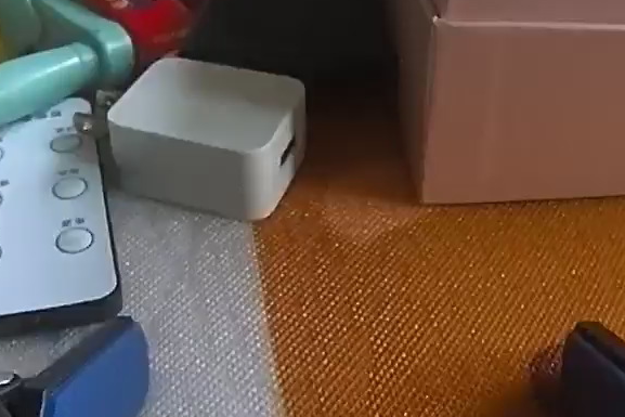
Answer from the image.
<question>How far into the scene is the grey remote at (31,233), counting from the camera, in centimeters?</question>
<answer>17.9 centimeters.</answer>
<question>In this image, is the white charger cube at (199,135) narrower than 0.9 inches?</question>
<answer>No.</answer>
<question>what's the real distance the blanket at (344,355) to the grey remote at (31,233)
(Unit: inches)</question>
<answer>3.1 inches.</answer>
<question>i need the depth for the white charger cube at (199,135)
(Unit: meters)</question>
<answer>0.188 meters.</answer>
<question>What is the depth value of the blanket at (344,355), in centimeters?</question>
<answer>16.4 centimeters.</answer>
